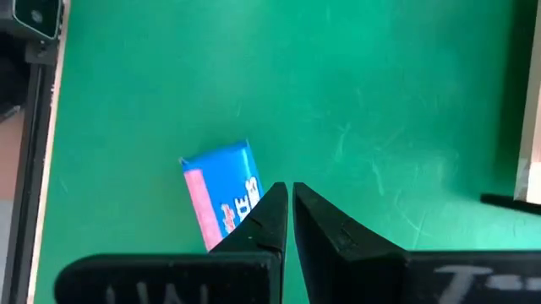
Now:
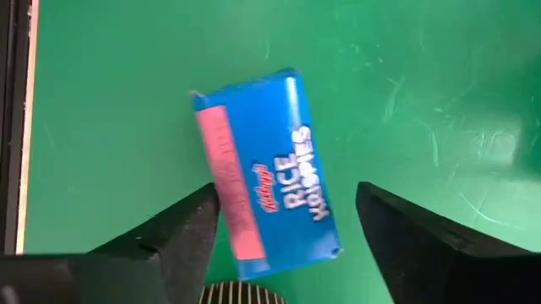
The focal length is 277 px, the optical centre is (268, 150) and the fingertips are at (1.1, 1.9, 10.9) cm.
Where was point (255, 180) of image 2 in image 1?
[223, 215]
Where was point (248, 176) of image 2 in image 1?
[217, 212]
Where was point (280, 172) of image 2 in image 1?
[239, 209]
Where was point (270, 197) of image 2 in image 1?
[233, 225]
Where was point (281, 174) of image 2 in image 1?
[240, 210]
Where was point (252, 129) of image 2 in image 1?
[219, 182]
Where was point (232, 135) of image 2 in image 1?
[206, 187]
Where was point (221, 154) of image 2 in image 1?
[200, 199]
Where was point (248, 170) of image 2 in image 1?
[218, 209]
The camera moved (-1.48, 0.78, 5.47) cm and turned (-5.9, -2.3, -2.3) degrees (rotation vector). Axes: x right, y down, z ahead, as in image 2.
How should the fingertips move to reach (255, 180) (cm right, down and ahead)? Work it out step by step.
Match in image 1: (223, 215)
Lens distortion: small
Without the rotation = (223, 215) rotated by (5.9, 2.3, 2.3) degrees = (233, 184)
Shift in x = 233 - 255 = -22 px
Pixels from centre = 233 - 268 = -35 px
Depth = (focal length * move right - pixels from centre * move ahead) / shift = (277 * (-1.48) - (-35) * 5.47) / (-22) = (-409.96 - (-191.45)) / (-22) = -218.51 / (-22) = 9.9 cm
Right of the camera = (x - centre x) * depth / focal length = (255 - 268) * 9.9 / 277 = -0.5 cm
Down from the camera = (y - centre y) * depth / focal length = (180 - 150) * 9.9 / 277 = 1.1 cm
Offset = (right, down, depth) - fingertips = (-0.5, 1.1, 9.9) - (1.1, 1.9, 10.9) = (-1.6, -0.8, -1.0) cm
Between the fingers? maybe
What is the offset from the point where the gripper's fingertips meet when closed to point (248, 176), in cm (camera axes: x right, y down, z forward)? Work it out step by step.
Match in image 1: (217, 212)
Lens distortion: small
Without the rotation = (217, 212) rotated by (5.9, 2.3, 2.3) degrees = (227, 181)
Shift in x = 227 - 248 = -21 px
Pixels from centre = 227 - 268 = -41 px
Depth = (focal length * move right - pixels from centre * move ahead) / shift = (277 * (-1.48) - (-41) * 5.47) / (-21) = (-409.96 - (-224.27)) / (-21) = -185.69 / (-21) = 8.8 cm
Right of the camera = (x - centre x) * depth / focal length = (248 - 268) * 8.8 / 277 = -0.6 cm
Down from the camera = (y - centre y) * depth / focal length = (176 - 150) * 8.8 / 277 = 0.8 cm
Offset = (right, down, depth) - fingertips = (-0.6, 0.8, 8.8) - (1.1, 1.9, 10.9) = (-1.7, -1.1, -2.1) cm
Between the fingers? maybe
